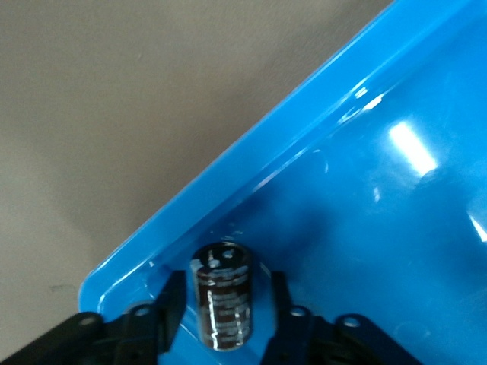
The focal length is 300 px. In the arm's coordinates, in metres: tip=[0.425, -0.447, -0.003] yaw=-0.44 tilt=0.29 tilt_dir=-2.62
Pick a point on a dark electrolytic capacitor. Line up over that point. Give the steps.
Dark electrolytic capacitor: pixel (222, 300)
Spot straight below the gripper: (227, 297)
Offset right in the image ≈ 0.004 m
Offset up in the image ≈ 0.020 m
Image right, in the arm's axes = (cos(yaw), sin(yaw)) = (cos(-0.44), sin(-0.44)) = (0.905, -0.426)
Image up, in the arm's axes = (-sin(yaw), cos(yaw)) = (0.426, 0.905)
Move = offset right × image right + offset up × image up = 0.004 × (0.905, -0.426) + 0.020 × (0.426, 0.905) = (0.012, 0.016) m
Goal = tip + move = (0.425, -0.447) + (0.012, 0.016) = (0.437, -0.431) m
Length of the move = √(0.012² + 0.016²) = 0.02000 m
Lined up before moving (within 0.02 m)? 0.02000 ≥ 0.02, so no
